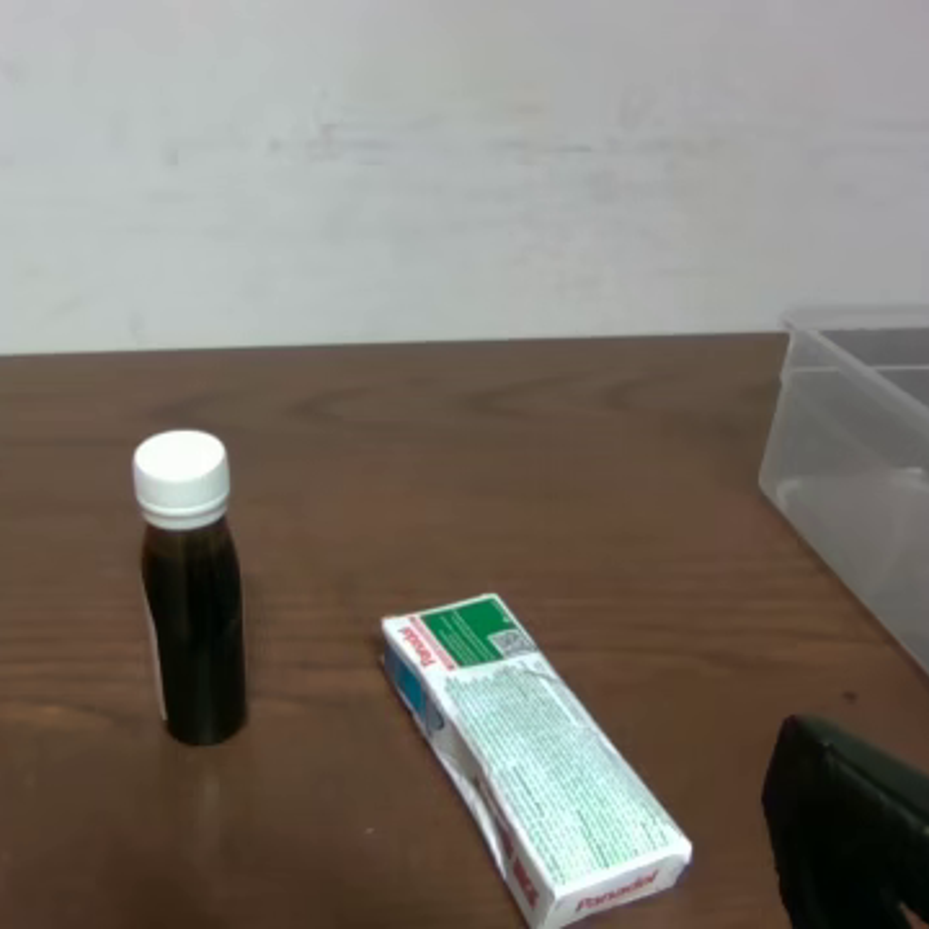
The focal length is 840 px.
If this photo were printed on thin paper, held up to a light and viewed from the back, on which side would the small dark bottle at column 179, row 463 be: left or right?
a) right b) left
a
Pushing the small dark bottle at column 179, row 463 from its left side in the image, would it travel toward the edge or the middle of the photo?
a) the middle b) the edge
a
